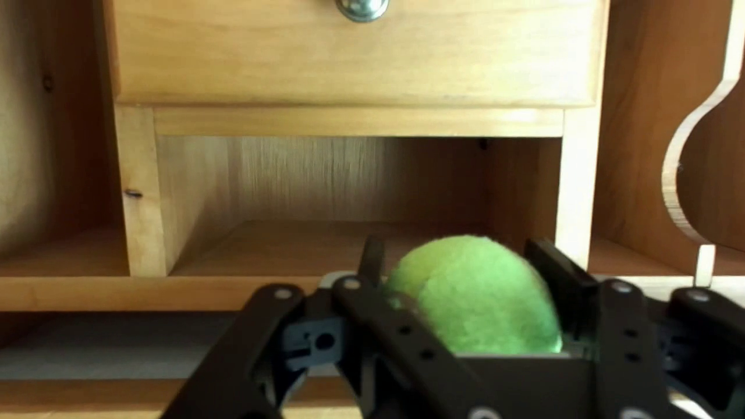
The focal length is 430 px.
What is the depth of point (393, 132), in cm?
20.2
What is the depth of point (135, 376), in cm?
20.4
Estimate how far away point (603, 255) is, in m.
0.26
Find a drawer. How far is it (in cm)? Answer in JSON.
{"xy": [469, 53], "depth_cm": 17.9}
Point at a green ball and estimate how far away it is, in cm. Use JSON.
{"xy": [477, 290], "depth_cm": 13.1}
